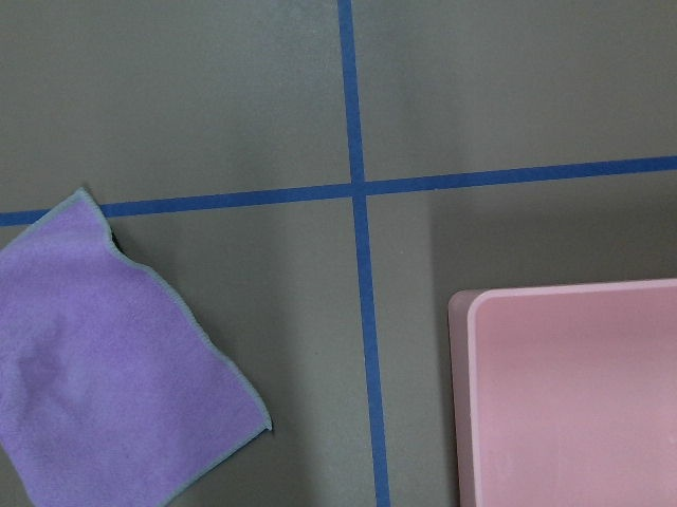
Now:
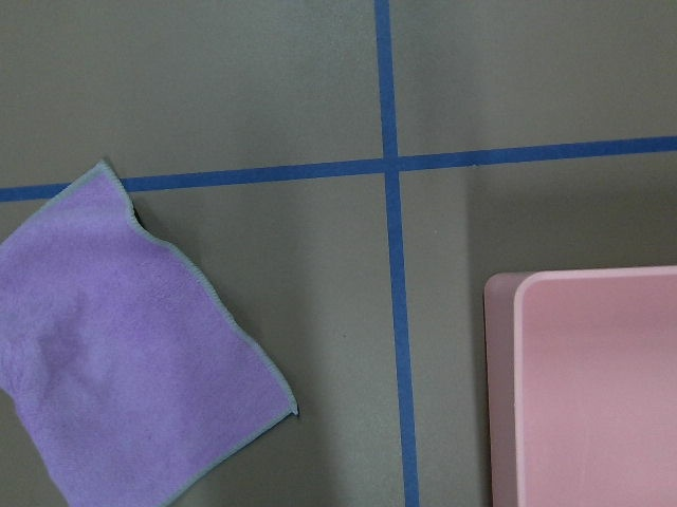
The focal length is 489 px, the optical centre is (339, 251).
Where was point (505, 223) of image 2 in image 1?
[466, 243]
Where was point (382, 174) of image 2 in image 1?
[350, 199]
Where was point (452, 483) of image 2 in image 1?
[421, 493]
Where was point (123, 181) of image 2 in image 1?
[102, 206]
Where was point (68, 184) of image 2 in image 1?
[48, 210]
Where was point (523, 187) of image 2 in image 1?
[482, 209]
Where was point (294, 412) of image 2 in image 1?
[268, 428]
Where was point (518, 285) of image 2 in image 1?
[471, 303]
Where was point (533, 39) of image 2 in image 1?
[489, 72]
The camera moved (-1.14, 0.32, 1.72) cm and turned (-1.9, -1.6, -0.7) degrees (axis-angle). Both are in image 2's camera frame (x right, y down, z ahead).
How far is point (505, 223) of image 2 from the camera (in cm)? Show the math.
Match in image 1: (466, 243)
Lens distortion: small
Without the rotation = (466, 243) rotated by (1.9, 1.6, 0.7) degrees = (481, 228)
Parallax in x = 481 - 505 = -24 px
Pixels from centre = 481 - 339 = 142 px
Depth = (focal length * move right - pixels from centre * move ahead) / parallax = (489 * (-1.14) - 142 * 1.72) / (-24) = (-557.46 - 244.24) / (-24) = -801.7 / (-24) = 33.4 cm
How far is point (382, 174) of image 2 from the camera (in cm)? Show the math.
Match in image 1: (350, 199)
Lens distortion: small
Without the rotation = (350, 199) rotated by (1.9, 1.6, 0.7) degrees = (364, 183)
Parallax in x = 364 - 382 = -18 px
Pixels from centre = 364 - 339 = 25 px
Depth = (focal length * move right - pixels from centre * move ahead) / parallax = (489 * (-1.14) - 25 * 1.72) / (-18) = (-557.46 - 43) / (-18) = -600.46 / (-18) = 33.4 cm
